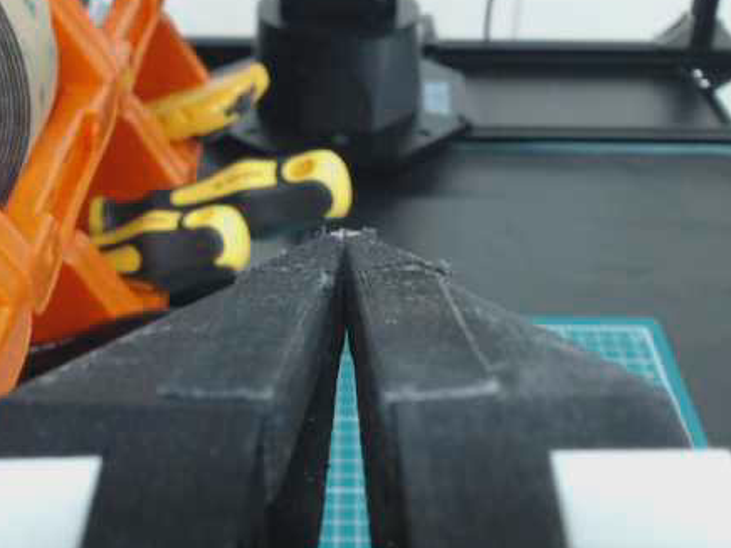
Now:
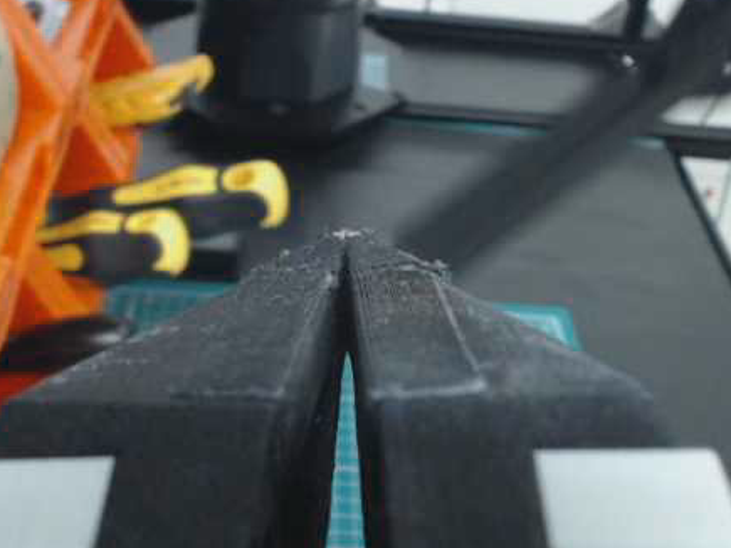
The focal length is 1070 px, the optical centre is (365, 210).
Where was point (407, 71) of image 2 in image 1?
[471, 98]
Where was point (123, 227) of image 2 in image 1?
[180, 224]
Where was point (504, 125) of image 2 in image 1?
[575, 142]
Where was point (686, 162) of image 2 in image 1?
out of view
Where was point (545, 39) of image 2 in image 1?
[610, 59]
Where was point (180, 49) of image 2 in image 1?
hidden
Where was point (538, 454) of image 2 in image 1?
on the gripper
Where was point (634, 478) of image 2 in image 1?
on the gripper
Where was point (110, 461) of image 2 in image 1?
on the gripper
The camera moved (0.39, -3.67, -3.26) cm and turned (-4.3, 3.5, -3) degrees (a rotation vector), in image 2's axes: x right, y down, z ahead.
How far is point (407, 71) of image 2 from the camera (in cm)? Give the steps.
In image 1: (471, 98)
Lens distortion: small
With the camera's turn undone = (471, 98) rotated by (4.3, -3.5, 3) degrees = (414, 21)
Shift in y = 21 - 71 = -50 px
Pixels from centre = 21 - 210 = -189 px
Depth = (focal length * move down - pixels from centre * move ahead) / shift = (1070 * (-3.67) - (-189) * (-3.26)) / (-50) = (-3926.9 - 616.14) / (-50) = -4543.04 / (-50) = 90.9 cm
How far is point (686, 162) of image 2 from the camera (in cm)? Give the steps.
In image 1: out of view, so can't triangulate
Depth ≈ 85.9 cm
